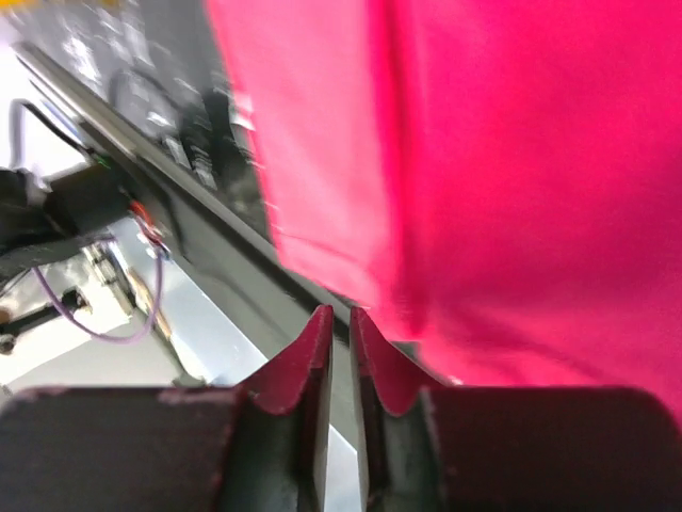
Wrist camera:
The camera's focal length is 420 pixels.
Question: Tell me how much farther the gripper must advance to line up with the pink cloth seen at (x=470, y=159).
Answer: 9 millimeters

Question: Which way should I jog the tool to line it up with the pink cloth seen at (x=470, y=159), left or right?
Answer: right

